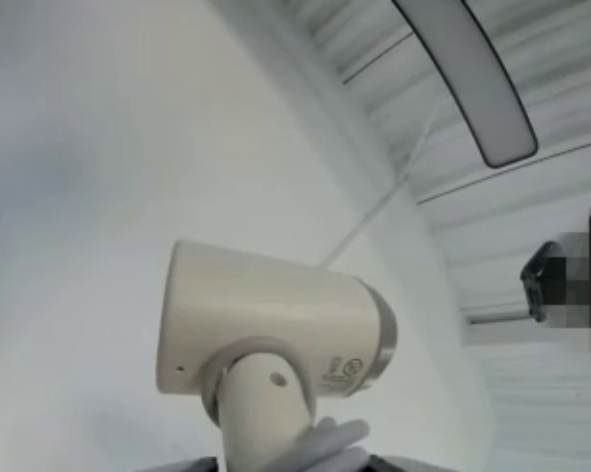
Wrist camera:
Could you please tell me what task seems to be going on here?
Handling a hair dryer
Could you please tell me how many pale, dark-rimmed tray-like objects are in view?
There is one pale, dark-rimmed tray-like object in view.
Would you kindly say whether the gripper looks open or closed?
Closed around a handle
What is the true 3D distance from the spot at pixel (286, 94) to the hair dryer located at (273, 336)? A rough figure will do.
122 cm
Quick sanity check: the hair dryer located at (273, 336) more than 24 cm out from the camera? Write 1 for yes and 0 for no.
0
